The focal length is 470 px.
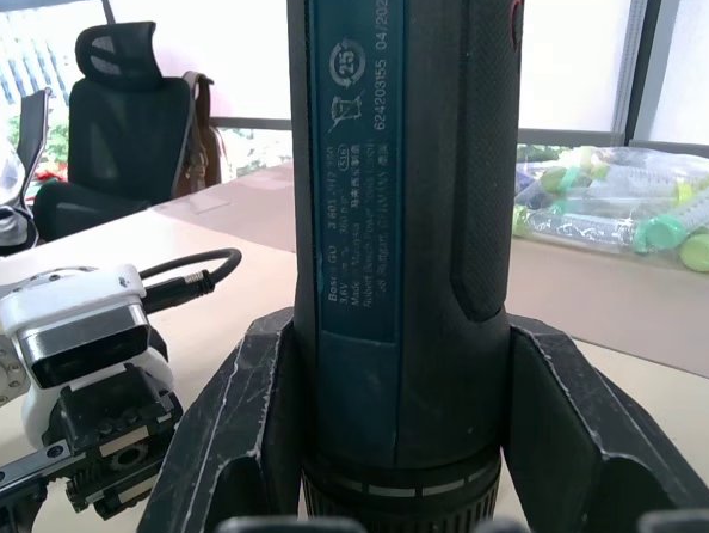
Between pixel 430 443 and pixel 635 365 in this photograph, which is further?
pixel 635 365

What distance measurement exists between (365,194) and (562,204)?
487mm

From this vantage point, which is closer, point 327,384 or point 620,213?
point 327,384

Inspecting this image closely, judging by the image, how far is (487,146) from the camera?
6.5 cm

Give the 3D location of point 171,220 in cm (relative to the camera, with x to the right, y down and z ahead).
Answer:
(-26.9, -6.7, 69.1)

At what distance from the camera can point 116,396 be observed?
191 mm

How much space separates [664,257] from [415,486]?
17.47 inches

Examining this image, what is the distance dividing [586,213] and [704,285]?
12.7 centimetres

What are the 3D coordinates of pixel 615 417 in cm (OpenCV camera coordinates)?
(3.4, 2.0, 5.9)

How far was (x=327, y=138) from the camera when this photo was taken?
0.066 meters

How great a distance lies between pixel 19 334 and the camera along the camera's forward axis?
0.541ft

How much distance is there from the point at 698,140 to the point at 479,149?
87.3 centimetres

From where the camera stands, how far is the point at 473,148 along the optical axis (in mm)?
64

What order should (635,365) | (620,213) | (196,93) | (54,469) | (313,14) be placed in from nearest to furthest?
(313,14), (54,469), (635,365), (620,213), (196,93)

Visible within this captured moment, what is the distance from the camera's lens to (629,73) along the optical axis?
2.495 ft

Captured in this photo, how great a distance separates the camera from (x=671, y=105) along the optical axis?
29.19 inches

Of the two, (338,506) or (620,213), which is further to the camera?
(620,213)

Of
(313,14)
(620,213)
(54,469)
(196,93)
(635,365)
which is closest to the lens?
(313,14)

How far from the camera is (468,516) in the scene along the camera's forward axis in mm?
78

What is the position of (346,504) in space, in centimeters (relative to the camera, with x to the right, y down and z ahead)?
(-0.1, 4.0, 7.9)

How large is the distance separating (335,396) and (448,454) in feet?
0.066

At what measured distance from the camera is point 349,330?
70mm

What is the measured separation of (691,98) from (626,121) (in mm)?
94
